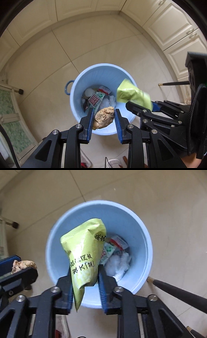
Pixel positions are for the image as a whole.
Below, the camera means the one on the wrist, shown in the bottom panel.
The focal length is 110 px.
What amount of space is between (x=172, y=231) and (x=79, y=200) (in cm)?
44.0

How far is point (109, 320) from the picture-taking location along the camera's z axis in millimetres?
437

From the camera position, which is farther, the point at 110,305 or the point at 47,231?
the point at 47,231

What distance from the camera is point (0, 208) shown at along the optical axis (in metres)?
0.561

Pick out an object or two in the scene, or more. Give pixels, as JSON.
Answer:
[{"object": "green snack bag", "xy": [84, 252]}]

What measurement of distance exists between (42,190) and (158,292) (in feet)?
2.539

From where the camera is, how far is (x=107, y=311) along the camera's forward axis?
0.238 feet

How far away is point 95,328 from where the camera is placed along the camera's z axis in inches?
17.17

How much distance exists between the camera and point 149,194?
0.434m

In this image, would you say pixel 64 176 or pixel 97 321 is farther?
pixel 64 176

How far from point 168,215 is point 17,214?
0.833 m

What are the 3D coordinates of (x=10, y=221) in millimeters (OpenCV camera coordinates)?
(-549, -180, 498)

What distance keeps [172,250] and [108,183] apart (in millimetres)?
407

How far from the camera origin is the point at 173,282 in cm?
41.1

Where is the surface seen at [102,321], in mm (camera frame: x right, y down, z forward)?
(7, 295, 437)

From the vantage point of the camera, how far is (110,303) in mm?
75

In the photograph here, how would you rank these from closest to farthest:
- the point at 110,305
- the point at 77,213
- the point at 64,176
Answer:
the point at 110,305, the point at 77,213, the point at 64,176

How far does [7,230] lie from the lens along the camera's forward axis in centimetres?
53.6
